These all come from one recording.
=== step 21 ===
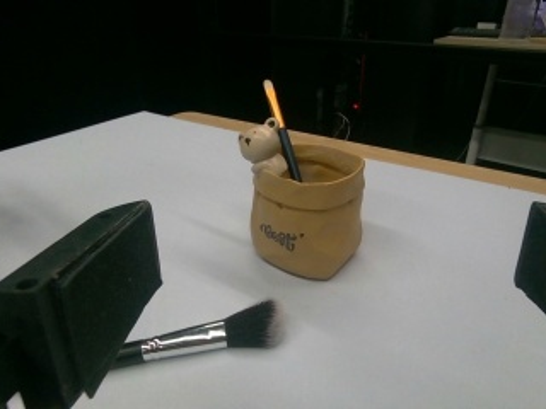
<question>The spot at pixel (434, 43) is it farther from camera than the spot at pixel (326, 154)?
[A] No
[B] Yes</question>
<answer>[B] Yes</answer>
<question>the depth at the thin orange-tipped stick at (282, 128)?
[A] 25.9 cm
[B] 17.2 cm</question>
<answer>[A] 25.9 cm</answer>
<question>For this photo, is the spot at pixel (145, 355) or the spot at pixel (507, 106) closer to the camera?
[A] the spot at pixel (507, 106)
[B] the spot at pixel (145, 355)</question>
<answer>[B] the spot at pixel (145, 355)</answer>
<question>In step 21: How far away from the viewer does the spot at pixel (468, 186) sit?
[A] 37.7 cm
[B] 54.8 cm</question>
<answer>[A] 37.7 cm</answer>
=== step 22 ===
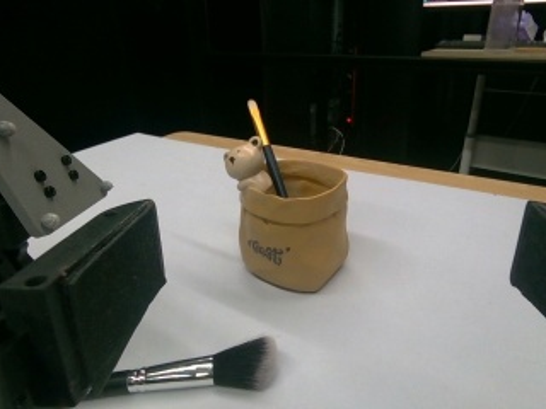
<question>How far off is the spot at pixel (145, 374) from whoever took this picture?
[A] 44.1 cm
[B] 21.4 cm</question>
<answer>[B] 21.4 cm</answer>
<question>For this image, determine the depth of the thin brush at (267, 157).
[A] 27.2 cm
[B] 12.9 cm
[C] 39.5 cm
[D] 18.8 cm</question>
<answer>[A] 27.2 cm</answer>
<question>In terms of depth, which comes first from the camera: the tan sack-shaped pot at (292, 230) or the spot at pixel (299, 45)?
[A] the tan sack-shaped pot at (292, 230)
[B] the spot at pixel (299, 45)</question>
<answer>[A] the tan sack-shaped pot at (292, 230)</answer>
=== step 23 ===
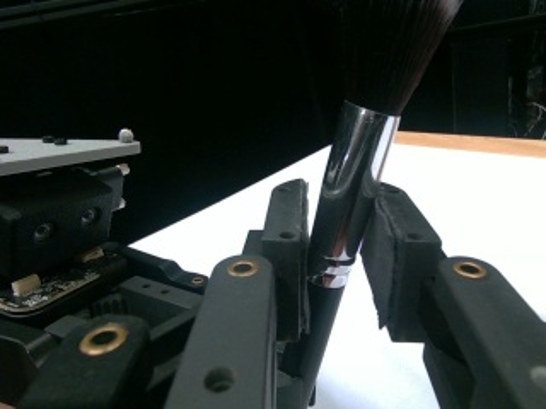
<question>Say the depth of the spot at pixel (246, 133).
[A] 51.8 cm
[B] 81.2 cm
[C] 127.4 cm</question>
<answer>[C] 127.4 cm</answer>
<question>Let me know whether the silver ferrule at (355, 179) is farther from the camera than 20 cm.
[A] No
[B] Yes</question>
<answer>[A] No</answer>
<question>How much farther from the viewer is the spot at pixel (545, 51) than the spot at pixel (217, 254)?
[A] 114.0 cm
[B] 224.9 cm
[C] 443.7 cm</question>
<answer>[A] 114.0 cm</answer>
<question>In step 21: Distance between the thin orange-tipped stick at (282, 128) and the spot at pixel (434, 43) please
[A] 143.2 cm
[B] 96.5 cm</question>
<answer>[B] 96.5 cm</answer>
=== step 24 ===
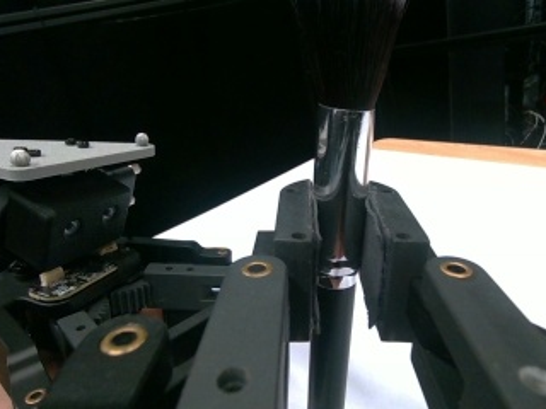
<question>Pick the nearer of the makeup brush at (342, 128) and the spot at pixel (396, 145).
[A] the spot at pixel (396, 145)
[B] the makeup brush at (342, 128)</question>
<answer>[B] the makeup brush at (342, 128)</answer>
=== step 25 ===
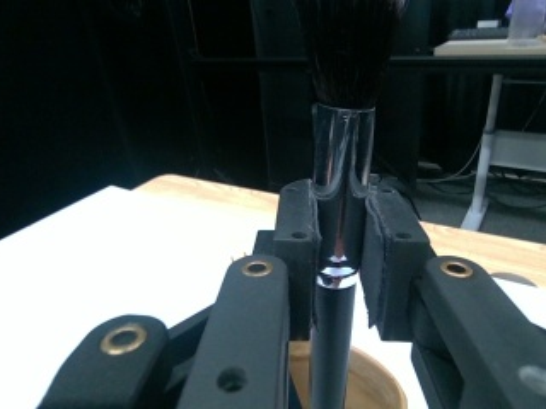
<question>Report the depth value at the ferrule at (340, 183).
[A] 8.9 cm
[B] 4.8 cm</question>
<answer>[A] 8.9 cm</answer>
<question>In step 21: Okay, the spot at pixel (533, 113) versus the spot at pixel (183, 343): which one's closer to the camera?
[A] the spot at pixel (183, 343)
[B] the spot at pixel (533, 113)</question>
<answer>[A] the spot at pixel (183, 343)</answer>
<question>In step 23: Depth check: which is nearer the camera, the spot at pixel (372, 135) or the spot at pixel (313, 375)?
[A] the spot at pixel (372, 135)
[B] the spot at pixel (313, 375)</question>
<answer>[A] the spot at pixel (372, 135)</answer>
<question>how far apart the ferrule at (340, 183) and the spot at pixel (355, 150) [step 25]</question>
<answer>0.9 cm</answer>
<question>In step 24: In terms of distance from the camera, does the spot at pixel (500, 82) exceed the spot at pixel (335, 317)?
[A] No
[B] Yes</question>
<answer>[B] Yes</answer>
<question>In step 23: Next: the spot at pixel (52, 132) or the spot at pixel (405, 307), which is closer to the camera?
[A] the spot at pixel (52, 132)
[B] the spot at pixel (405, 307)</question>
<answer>[B] the spot at pixel (405, 307)</answer>
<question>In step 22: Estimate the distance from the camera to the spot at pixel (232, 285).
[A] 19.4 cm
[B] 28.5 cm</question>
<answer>[B] 28.5 cm</answer>
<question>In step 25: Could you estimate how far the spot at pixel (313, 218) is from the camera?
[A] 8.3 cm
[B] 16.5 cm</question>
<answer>[A] 8.3 cm</answer>
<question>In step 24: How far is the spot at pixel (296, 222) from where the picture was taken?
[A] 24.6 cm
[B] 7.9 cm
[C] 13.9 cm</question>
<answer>[B] 7.9 cm</answer>
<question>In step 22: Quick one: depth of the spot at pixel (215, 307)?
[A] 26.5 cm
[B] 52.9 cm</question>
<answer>[A] 26.5 cm</answer>
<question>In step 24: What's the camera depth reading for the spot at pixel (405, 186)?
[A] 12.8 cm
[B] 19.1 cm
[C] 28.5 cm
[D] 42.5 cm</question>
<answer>[D] 42.5 cm</answer>
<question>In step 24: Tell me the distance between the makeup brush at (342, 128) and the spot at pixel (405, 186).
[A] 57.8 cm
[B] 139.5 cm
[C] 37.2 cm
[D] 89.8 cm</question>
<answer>[C] 37.2 cm</answer>
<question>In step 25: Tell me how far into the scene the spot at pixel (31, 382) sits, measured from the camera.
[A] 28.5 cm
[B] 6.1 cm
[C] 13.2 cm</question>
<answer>[A] 28.5 cm</answer>
